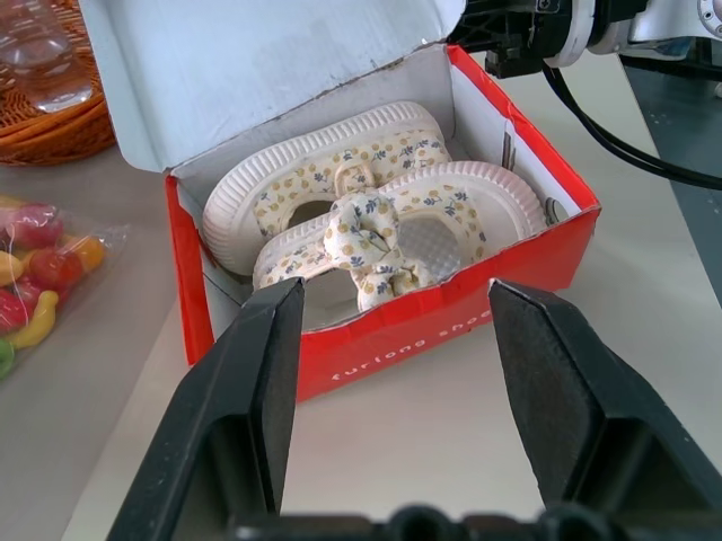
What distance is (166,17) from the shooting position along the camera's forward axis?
0.274m

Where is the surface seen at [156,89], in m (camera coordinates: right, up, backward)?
(-0.127, 0.114, -0.271)

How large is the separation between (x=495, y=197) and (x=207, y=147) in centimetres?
17.1

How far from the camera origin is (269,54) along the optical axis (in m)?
0.271

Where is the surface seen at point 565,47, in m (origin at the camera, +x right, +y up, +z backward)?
(0.113, 0.126, -0.245)

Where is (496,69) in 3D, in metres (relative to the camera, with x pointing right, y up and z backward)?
(0.081, 0.123, -0.266)

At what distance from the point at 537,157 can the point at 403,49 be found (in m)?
0.107

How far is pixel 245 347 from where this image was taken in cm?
6.9

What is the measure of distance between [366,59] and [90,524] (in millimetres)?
301

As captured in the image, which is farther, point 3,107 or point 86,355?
point 3,107

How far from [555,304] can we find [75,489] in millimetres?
271

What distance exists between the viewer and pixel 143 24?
0.274m

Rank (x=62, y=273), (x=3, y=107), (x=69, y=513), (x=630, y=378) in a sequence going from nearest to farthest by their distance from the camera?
(x=630, y=378), (x=69, y=513), (x=62, y=273), (x=3, y=107)

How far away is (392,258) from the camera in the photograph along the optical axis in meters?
0.204

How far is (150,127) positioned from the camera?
0.882ft

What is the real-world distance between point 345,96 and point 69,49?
24.6cm

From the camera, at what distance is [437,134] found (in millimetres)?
275

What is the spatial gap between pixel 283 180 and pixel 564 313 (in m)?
0.208

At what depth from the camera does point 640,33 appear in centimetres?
24.3

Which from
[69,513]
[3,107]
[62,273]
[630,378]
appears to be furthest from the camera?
[3,107]

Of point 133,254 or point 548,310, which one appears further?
point 133,254

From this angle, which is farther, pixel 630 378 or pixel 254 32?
pixel 254 32

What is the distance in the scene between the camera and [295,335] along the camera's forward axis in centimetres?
8.8
